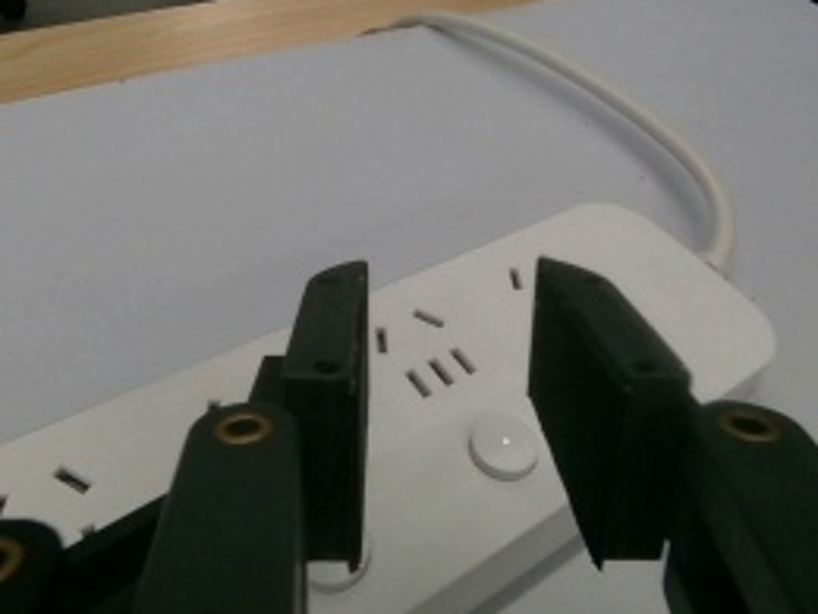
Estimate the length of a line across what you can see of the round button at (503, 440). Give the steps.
True span: about 1.4 cm
Opposite edges: (503, 414), (503, 480)
Span in pixels = 480 - 414 = 66 px
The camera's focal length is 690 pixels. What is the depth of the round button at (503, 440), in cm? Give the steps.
Distance = focal length * true span / span in pixels = 690 * 1.4 / 66 = 14.6 cm
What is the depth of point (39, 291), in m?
0.199
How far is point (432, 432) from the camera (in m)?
0.144
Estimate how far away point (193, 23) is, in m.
0.350
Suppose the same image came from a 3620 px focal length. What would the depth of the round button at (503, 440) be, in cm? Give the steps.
Distance = focal length * true span / span in pixels = 3620 * 1.4 / 66 = 76.8 cm
